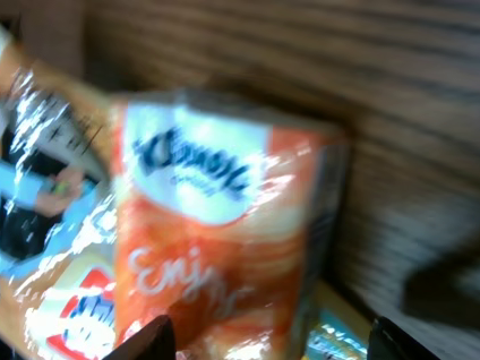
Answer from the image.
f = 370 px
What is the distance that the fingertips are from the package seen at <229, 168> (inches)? 1.8
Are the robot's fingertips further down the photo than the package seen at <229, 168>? yes
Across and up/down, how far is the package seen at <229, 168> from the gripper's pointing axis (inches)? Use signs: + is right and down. [-0.3, -1.7]
